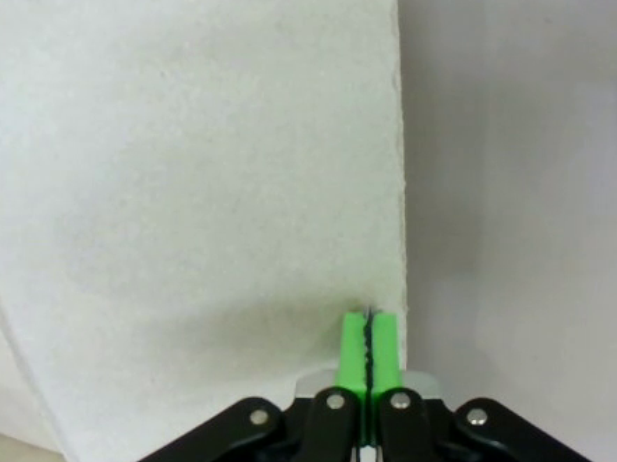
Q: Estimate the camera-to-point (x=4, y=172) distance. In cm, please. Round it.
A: Approx. 11 cm
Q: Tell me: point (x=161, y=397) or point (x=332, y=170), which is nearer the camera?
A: Point (x=332, y=170)
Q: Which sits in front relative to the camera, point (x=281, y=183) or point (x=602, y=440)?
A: Point (x=281, y=183)
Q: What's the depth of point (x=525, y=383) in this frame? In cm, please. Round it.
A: Approx. 23 cm
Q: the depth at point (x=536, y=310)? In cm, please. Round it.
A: Approx. 21 cm
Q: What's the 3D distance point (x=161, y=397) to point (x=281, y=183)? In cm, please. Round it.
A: Approx. 8 cm
